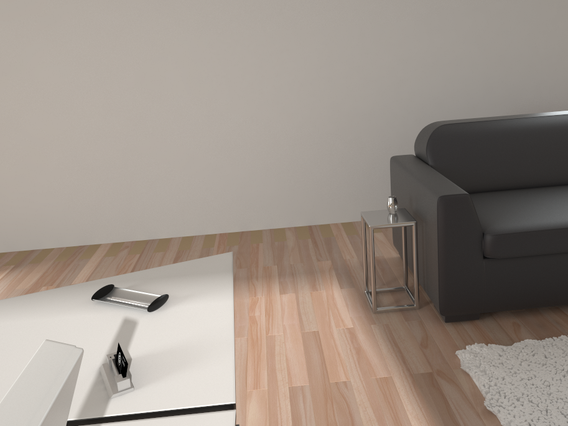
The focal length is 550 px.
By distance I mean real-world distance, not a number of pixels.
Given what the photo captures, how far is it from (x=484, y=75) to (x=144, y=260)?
2.76m

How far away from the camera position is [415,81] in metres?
3.91

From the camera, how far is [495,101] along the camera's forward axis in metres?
3.98

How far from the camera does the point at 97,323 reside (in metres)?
1.49

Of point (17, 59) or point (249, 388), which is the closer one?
point (249, 388)

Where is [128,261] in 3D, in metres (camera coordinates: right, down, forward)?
(-1.05, 0.32, 3.78)

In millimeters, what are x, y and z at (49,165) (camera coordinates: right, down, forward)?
(-1691, -343, 3961)

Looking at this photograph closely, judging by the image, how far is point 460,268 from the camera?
2578 mm

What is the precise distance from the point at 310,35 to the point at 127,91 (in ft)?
4.45

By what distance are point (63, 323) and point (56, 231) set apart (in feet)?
9.30

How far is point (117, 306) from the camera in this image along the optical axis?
1570 mm

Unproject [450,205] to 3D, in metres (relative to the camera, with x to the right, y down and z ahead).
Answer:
(0.76, -0.03, 2.49)

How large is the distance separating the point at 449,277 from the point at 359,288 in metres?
0.65

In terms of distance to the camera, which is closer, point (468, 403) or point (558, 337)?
point (468, 403)

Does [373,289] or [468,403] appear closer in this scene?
[468,403]

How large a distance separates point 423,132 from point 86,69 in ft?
7.70

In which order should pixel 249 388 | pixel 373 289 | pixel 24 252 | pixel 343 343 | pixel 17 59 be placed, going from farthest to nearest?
pixel 24 252 > pixel 17 59 > pixel 373 289 > pixel 343 343 > pixel 249 388

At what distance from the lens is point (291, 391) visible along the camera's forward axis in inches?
90.9

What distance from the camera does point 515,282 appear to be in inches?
103

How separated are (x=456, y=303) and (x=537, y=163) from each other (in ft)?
3.39

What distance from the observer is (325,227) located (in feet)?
13.5

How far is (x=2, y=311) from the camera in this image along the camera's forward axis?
1.60 metres

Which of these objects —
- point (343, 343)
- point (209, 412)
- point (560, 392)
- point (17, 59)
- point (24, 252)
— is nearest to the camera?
point (209, 412)
